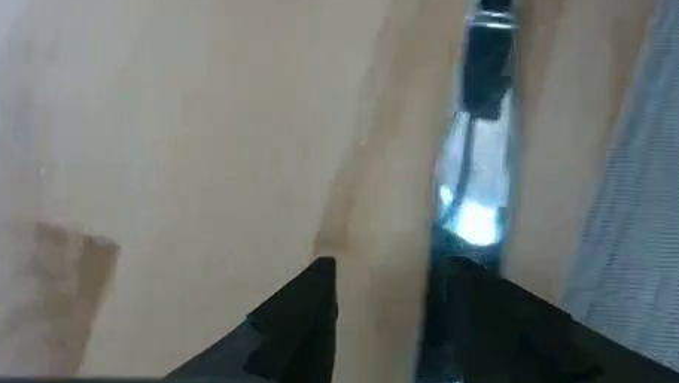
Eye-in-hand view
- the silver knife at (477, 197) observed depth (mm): 123
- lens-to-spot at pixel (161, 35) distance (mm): 125
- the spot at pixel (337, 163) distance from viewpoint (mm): 123
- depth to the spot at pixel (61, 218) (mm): 121
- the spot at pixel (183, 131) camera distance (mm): 123
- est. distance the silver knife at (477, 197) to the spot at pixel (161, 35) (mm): 91
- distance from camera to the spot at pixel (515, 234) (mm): 123
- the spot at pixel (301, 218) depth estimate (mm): 122
